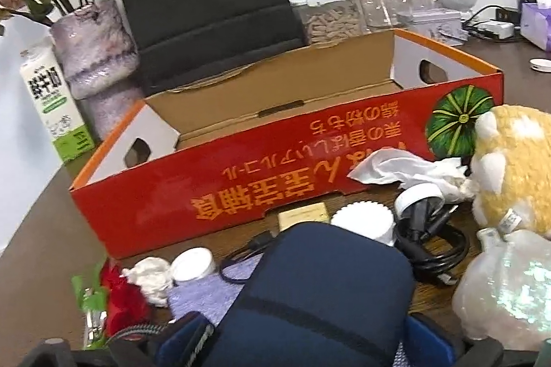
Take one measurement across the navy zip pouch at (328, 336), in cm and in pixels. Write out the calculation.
Physical size ≈ 6.8 cm
Edge pixels: (230, 307), (394, 356)
Size in the image = √((394 - 230)² + (356 - 307)²) = 171 px
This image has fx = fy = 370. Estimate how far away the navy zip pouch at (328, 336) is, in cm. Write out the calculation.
Distance = focal length × physical size / size in the image = 370 × 6.8 / 171 = 14.7 cm
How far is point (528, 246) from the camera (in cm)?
13.4
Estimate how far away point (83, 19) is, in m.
0.433
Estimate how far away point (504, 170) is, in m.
0.167
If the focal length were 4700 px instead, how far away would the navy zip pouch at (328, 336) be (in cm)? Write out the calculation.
Distance = focal length × physical size / size in the image = 4700 × 6.8 / 171 = 186.9 cm
